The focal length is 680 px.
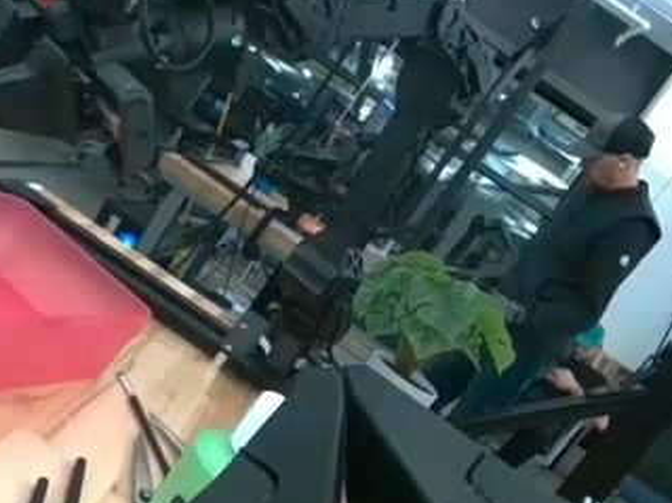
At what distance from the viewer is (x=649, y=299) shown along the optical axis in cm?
470.0

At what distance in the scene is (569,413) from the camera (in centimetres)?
75.7

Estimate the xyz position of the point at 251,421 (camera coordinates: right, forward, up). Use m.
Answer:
(-0.033, 0.256, -0.065)

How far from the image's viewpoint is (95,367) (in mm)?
533

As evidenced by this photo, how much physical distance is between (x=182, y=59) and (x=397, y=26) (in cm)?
22.6

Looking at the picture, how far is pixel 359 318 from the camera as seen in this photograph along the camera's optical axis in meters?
0.828

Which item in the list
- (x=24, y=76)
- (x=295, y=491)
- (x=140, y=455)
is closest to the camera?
(x=295, y=491)

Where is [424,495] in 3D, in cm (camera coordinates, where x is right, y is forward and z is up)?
(0.8, 6.6, -2.4)

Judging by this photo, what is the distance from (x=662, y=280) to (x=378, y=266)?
438.9cm

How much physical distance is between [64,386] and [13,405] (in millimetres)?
64

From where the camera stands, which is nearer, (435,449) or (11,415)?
(435,449)

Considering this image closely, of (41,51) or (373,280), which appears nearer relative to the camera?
(41,51)

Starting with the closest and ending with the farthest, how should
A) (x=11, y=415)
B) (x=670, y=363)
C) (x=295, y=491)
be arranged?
(x=295, y=491)
(x=11, y=415)
(x=670, y=363)

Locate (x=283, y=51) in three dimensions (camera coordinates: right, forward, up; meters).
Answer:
(-0.039, 0.498, 0.145)

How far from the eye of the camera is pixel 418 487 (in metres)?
0.067

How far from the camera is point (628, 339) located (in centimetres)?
472.8

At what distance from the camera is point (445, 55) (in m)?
0.671

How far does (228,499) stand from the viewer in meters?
0.062

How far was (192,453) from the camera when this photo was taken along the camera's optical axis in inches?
10.05

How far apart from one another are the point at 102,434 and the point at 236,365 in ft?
0.911

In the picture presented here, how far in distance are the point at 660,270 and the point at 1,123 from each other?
4901mm

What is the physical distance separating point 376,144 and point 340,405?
649 mm

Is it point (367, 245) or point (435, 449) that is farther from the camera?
point (367, 245)
